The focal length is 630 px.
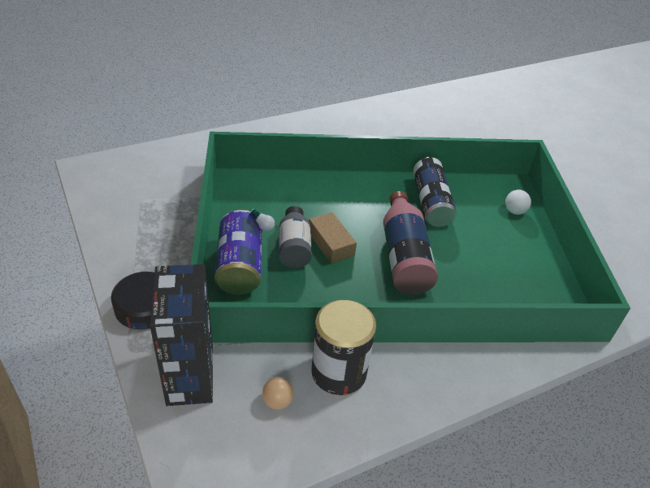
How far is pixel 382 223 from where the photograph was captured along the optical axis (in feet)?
3.474

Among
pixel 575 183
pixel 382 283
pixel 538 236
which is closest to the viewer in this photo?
pixel 382 283

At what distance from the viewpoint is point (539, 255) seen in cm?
102.6

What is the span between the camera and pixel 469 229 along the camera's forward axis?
41.79 inches

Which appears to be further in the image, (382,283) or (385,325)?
(382,283)

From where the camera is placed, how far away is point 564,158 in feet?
4.068

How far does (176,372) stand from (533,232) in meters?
0.646

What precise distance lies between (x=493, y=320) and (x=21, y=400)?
1268mm

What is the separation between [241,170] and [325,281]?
305 mm

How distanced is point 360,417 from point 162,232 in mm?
446

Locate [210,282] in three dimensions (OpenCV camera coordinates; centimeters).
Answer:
(-17.0, 5.8, 93.7)

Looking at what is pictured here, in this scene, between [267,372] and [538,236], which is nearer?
[267,372]

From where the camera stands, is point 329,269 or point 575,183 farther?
point 575,183

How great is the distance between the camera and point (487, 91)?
1.411 metres

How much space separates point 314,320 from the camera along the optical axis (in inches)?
33.03

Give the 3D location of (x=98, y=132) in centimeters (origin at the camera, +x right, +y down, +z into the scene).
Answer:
(-88.0, -43.1, 243.9)

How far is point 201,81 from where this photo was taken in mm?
2767

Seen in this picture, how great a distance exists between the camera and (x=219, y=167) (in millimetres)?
1139

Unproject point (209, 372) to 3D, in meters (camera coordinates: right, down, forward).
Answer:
(-0.138, 0.152, 0.747)

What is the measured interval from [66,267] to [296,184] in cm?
110.7

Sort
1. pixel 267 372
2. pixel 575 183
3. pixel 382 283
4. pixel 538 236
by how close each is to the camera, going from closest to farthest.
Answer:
1. pixel 267 372
2. pixel 382 283
3. pixel 538 236
4. pixel 575 183

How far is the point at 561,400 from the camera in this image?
5.547 ft

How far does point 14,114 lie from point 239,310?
2105 mm
